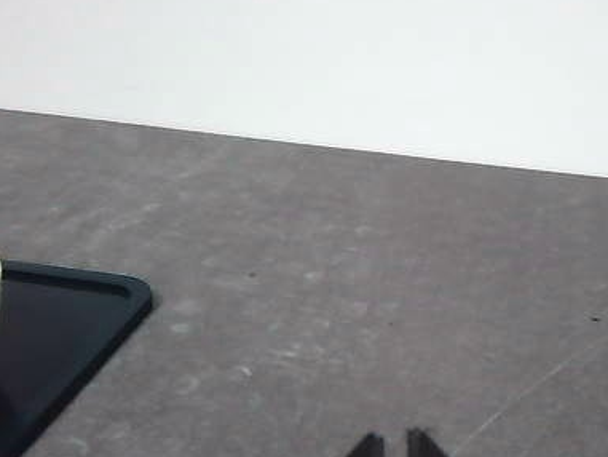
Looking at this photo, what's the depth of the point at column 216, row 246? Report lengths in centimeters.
~53.1 centimeters
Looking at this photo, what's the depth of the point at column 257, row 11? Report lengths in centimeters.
~72.3 centimeters
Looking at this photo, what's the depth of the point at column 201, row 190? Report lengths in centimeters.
~63.2 centimeters
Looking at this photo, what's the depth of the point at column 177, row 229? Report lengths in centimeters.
~55.7 centimeters
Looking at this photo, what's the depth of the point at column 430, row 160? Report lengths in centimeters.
~72.6 centimeters
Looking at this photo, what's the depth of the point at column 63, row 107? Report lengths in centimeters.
~81.7 centimeters
